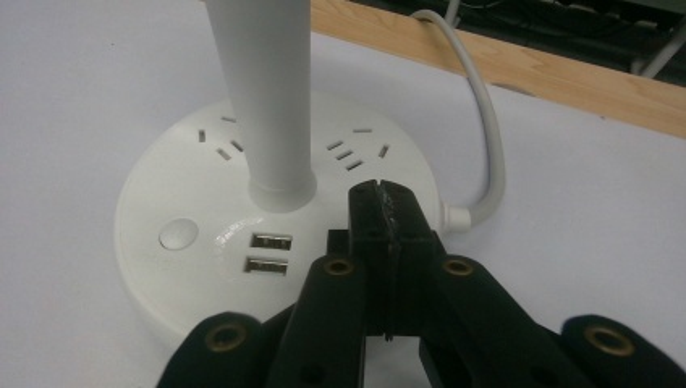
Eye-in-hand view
### Which is nearer in depth, the spot at pixel x=148, y=31 or the spot at pixel x=405, y=230?
a: the spot at pixel x=405, y=230
b: the spot at pixel x=148, y=31
a

### Depth estimate for the spot at pixel x=460, y=356, please.
a: 99 mm
b: 168 mm
c: 58 mm
c

### I'd like to know which is nearer the camera: the spot at pixel x=560, y=21 or the spot at pixel x=222, y=159.
a: the spot at pixel x=222, y=159
b: the spot at pixel x=560, y=21
a

### Identify whichever of the spot at pixel x=249, y=60 and the spot at pixel x=376, y=356 lies farther from the camera.
a: the spot at pixel x=376, y=356
b: the spot at pixel x=249, y=60
a

